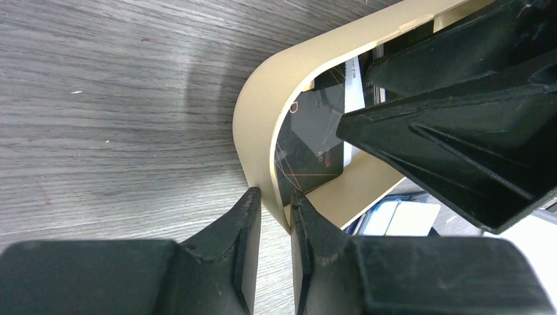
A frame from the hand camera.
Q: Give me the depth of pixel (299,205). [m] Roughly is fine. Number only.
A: 0.11
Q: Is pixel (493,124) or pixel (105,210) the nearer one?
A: pixel (493,124)
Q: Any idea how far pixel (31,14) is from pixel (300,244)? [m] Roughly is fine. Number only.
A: 0.11
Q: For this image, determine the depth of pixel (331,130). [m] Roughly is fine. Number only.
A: 0.17
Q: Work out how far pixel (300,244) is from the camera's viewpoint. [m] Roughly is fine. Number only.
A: 0.08
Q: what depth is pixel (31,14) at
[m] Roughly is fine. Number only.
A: 0.09
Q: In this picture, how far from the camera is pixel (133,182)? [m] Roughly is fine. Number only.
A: 0.13
